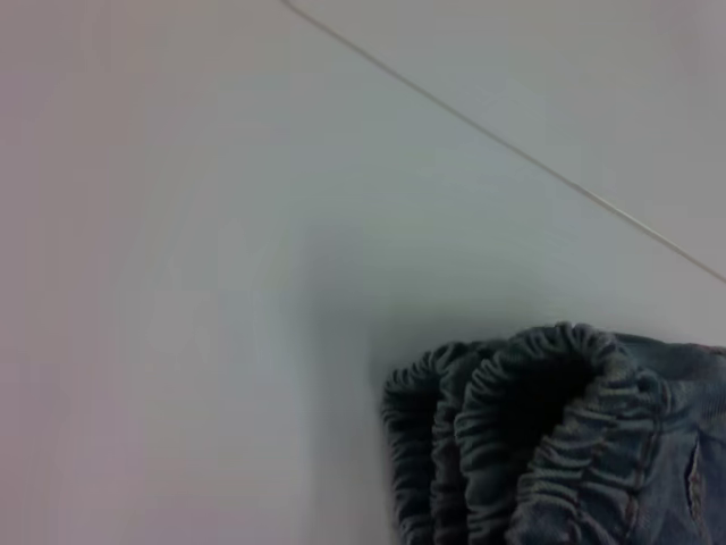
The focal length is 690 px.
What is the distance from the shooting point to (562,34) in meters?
0.446

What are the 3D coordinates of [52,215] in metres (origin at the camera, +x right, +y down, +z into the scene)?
(-0.083, -0.017, 0.192)

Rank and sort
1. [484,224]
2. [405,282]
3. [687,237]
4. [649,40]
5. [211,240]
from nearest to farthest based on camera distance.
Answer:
[211,240] < [405,282] < [484,224] < [687,237] < [649,40]

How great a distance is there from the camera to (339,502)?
19.6cm

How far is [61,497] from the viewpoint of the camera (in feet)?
0.520

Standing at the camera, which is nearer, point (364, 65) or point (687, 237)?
point (364, 65)

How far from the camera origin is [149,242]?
0.670 feet

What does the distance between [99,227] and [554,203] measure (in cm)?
22.1

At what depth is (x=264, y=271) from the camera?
0.222 metres

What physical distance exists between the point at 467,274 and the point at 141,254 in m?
0.131

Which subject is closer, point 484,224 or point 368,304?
point 368,304

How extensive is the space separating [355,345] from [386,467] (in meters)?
0.040

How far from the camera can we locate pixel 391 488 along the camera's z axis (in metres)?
0.206

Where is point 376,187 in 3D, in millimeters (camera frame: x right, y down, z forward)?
(8, -35, 272)

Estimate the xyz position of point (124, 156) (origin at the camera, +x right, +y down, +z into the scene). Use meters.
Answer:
(-0.071, -0.037, 0.215)

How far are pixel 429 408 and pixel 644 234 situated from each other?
215 millimetres

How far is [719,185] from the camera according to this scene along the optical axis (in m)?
0.463

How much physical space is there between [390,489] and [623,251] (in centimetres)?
20.5

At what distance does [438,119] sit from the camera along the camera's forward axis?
12.59 inches

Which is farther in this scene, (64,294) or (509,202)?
(509,202)

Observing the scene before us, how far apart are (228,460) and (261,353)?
3.4 cm

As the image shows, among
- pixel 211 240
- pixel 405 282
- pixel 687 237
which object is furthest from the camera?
pixel 687 237

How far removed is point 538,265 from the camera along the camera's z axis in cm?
30.4
